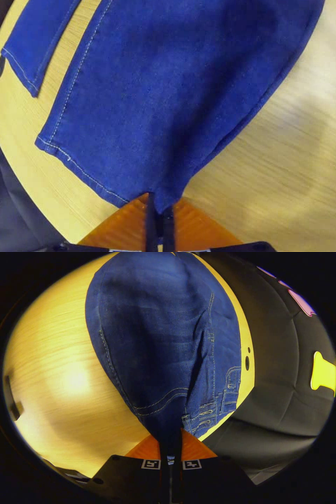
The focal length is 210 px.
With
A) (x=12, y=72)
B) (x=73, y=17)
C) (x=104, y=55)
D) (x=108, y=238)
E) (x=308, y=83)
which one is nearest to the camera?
(x=108, y=238)

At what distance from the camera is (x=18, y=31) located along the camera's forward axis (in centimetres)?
27.8

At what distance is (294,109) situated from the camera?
0.401 ft

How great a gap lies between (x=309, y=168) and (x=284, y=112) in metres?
0.049

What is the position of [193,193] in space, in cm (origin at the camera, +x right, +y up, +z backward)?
(2.0, -6.1, -15.6)

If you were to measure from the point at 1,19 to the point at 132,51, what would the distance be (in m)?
0.483

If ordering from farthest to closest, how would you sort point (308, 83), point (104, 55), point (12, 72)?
point (12, 72) > point (104, 55) > point (308, 83)

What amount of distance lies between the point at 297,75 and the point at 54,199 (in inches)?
12.58

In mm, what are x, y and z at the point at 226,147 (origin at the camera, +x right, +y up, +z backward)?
(41, -18, -144)

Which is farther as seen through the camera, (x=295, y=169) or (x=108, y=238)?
(x=295, y=169)

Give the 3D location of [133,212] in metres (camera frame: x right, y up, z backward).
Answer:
(-0.021, -0.062, -0.120)

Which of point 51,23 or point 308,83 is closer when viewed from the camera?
point 308,83

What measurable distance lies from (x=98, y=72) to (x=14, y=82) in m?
0.259

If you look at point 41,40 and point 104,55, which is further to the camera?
point 41,40

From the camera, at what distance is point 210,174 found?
0.150 metres

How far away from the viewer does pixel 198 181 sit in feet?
0.505

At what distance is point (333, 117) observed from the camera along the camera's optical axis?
0.361ft

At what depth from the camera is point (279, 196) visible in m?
0.129

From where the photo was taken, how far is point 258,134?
0.134m

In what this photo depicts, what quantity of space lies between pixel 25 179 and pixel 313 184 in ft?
1.266

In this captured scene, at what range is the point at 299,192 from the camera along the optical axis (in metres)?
0.122

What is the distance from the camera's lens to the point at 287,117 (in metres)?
0.125

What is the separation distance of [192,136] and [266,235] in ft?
0.367
